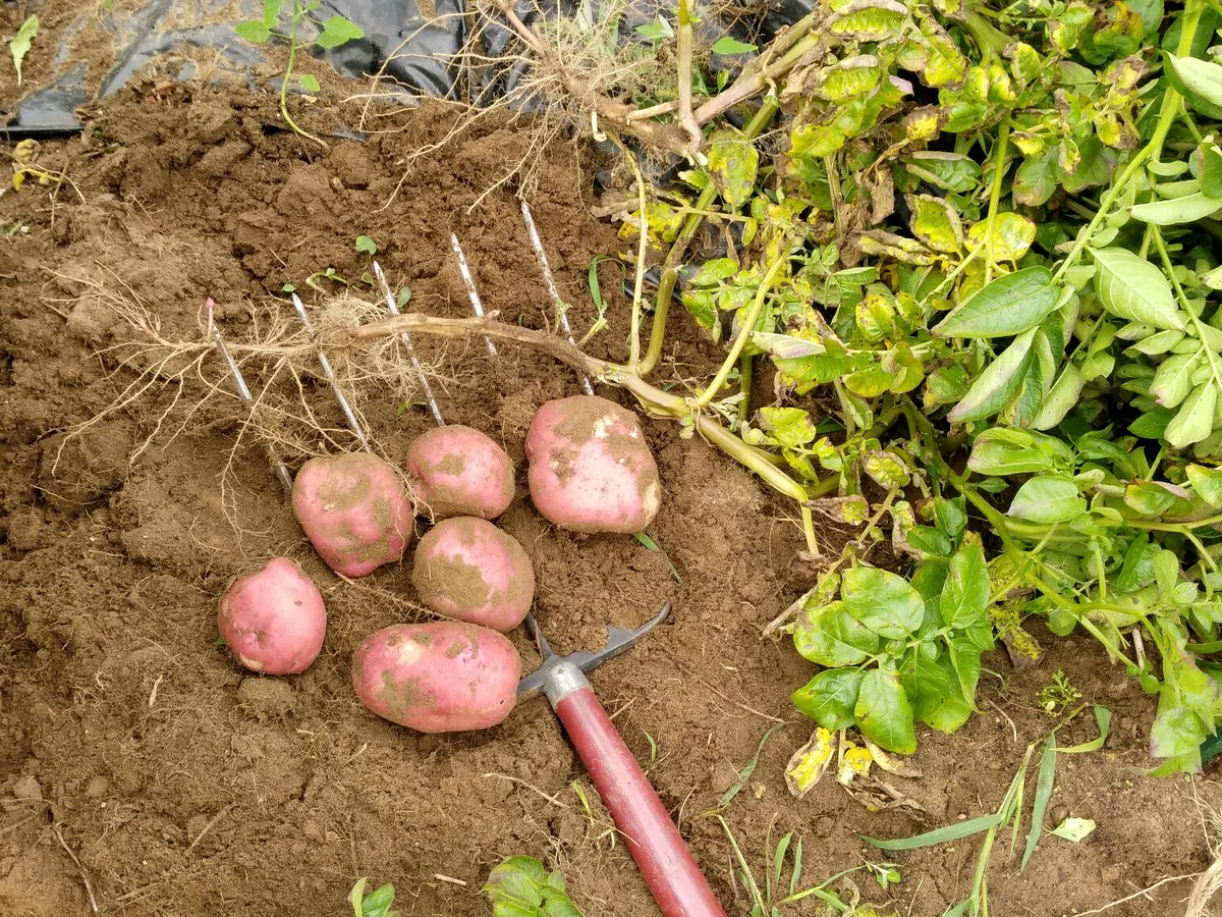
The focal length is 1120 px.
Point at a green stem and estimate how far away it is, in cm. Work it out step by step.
Location: (685, 243)
Opposite edges: (636, 369), (769, 96)
Span in pixels = √((769 − 636)² + (369 − 96)²) = 304 px
Actual span ≈ 20.6 cm
Distance = focal length × actual span ÷ span in pixels = 1120 × 20.6 ÷ 304 = 75.9 cm
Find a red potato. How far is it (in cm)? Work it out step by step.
Location: (438, 675)
Opposite edges: (352, 671), (517, 680)
Span in pixels = √((517 − 352)² + (680 − 671)²) = 165 px
Actual span ≈ 9.7 cm
Distance = focal length × actual span ÷ span in pixels = 1120 × 9.7 ÷ 165 = 65.8 cm
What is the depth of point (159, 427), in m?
0.687
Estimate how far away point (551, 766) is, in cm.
68.9
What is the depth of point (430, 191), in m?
0.777
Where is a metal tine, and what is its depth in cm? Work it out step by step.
Location: (246, 397)
Opposite edges: (208, 302), (291, 490)
Span in pixels = √((291 − 208)² + (490 − 302)²) = 206 px
Actual span ≈ 12.9 cm
Distance = focal length × actual span ÷ span in pixels = 1120 × 12.9 ÷ 206 = 70.1 cm
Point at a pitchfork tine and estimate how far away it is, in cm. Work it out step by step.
Location: (551, 285)
Opposite edges: (521, 202), (591, 392)
Span in pixels = √((591 − 521)² + (392 − 202)²) = 202 px
Actual span ≈ 14.0 cm
Distance = focal length × actual span ÷ span in pixels = 1120 × 14.0 ÷ 202 = 77.6 cm
